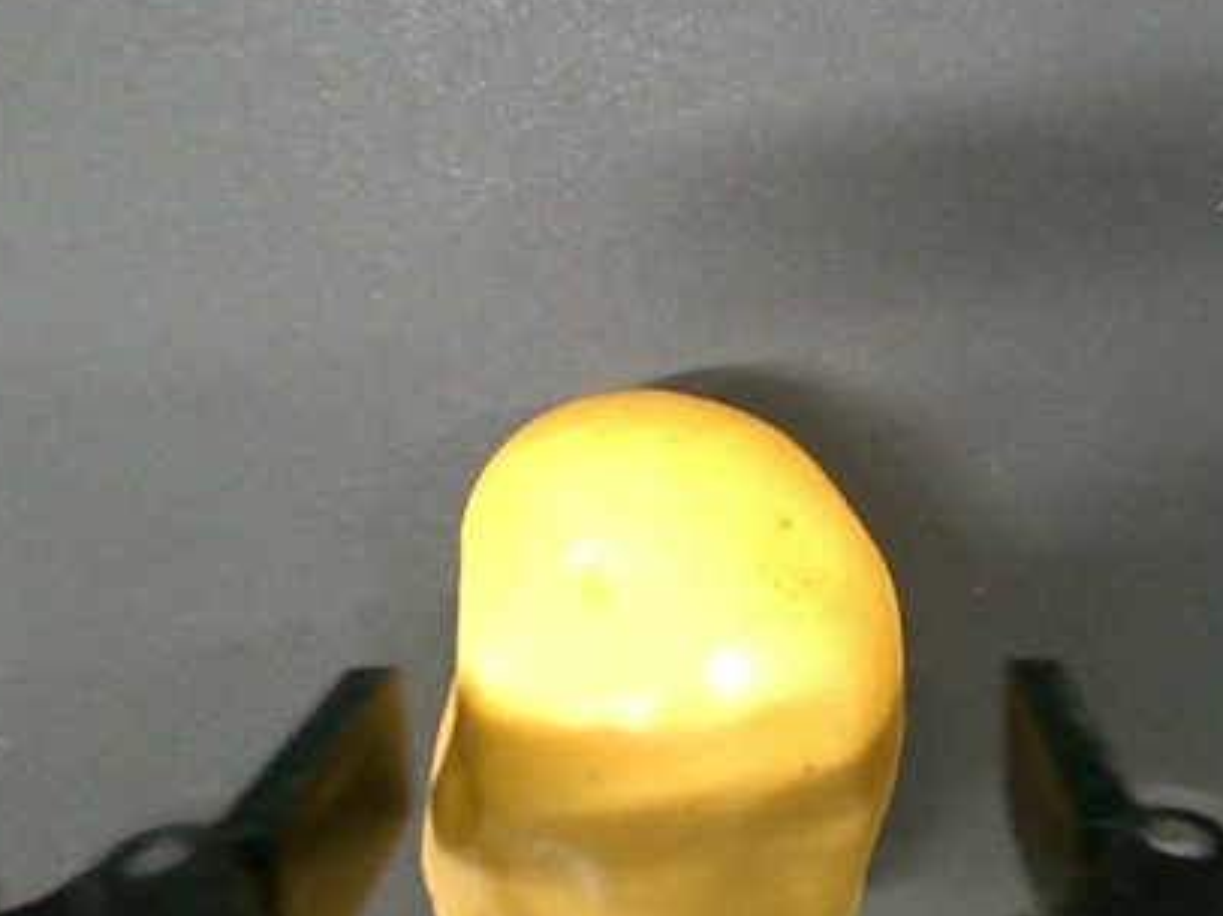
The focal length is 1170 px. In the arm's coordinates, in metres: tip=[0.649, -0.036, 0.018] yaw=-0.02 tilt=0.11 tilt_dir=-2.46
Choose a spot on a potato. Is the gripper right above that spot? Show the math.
Potato: at (670, 706)
Spot straight below the gripper: (710, 752)
Error right in the image ≈ 0.001 m
Error up in the image ≈ 0.025 m
Image right, in the arm's axes = (cos(yaw), sin(yaw)) = (cos(-0.02), sin(-0.02)) = (1.000, -0.020)
Image up, in the arm's axes = (-sin(yaw), cos(yaw)) = (0.020, 1.000)
Move = error right × image right + error up × image up = 0.001 × (1.000, -0.020) + 0.025 × (0.020, 1.000) = (0.002, 0.025) m
New position = tip + move = (0.649, -0.036) + (0.002, 0.025) = (0.651, -0.011) m
Length of the move = √(0.002² + 0.025²) = 0.025 m
Lined up (within 0.02 m)? 0.025 ≥ 0.02, so no
